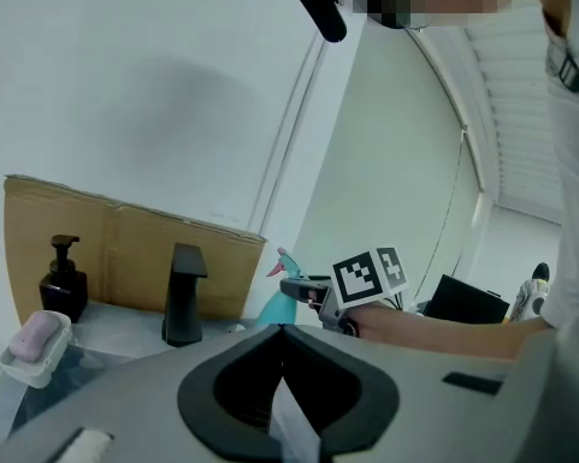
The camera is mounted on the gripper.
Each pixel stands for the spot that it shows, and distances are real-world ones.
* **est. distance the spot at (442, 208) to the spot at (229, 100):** 180 centimetres
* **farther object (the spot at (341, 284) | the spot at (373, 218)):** the spot at (373, 218)
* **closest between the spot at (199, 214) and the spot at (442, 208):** the spot at (199, 214)
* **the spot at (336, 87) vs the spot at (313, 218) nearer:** the spot at (336, 87)
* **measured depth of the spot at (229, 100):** 33 centimetres
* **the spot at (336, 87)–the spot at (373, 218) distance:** 63 centimetres
